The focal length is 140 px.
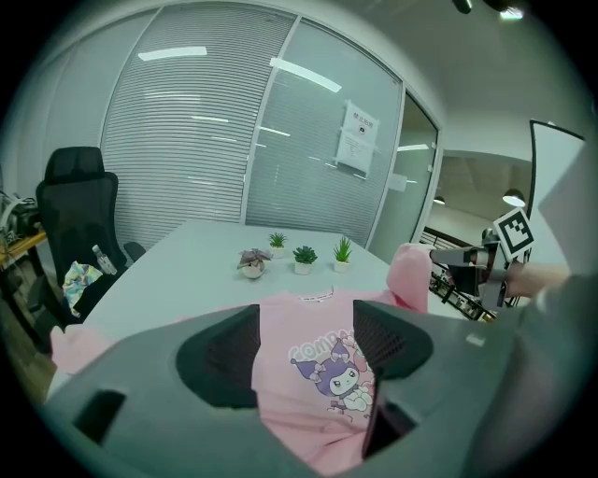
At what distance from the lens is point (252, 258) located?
0.34 metres

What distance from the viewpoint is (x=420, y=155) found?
4.407ft

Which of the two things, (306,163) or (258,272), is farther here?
(306,163)

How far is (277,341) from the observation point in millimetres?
212

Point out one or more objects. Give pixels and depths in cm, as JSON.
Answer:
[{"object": "raised sleeve", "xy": [409, 271], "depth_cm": 25.7}]

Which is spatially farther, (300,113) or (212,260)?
(300,113)

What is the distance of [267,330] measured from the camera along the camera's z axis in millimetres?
226

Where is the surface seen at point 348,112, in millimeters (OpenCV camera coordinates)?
(312, -863, 768)

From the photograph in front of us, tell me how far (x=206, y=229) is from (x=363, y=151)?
1.15 metres

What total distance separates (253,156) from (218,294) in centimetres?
72.6

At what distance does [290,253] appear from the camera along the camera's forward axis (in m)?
0.56

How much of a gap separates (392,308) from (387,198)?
6.428ft

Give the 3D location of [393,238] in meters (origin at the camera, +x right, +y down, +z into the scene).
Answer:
(1.221, 0.032, 1.708)

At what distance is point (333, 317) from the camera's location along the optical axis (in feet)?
0.94

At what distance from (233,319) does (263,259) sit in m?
0.30

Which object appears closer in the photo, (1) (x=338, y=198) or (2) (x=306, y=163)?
(2) (x=306, y=163)

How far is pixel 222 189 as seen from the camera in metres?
0.72

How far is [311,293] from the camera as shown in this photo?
1.181 ft
